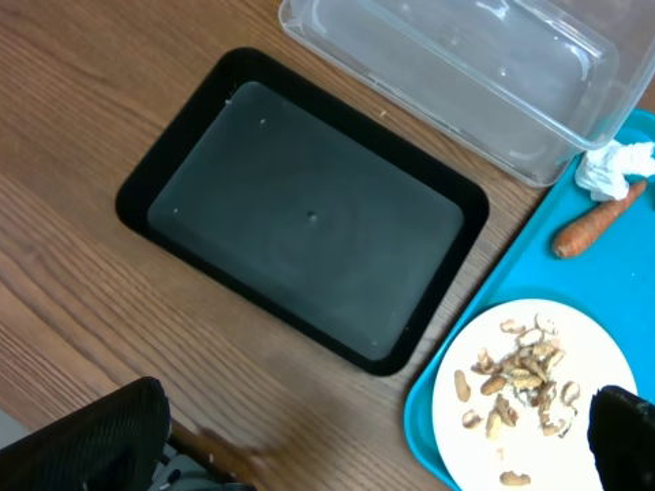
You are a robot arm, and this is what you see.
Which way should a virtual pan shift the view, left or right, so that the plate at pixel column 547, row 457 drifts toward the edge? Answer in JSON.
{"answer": "left"}
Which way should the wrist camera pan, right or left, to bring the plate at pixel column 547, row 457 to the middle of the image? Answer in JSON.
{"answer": "right"}
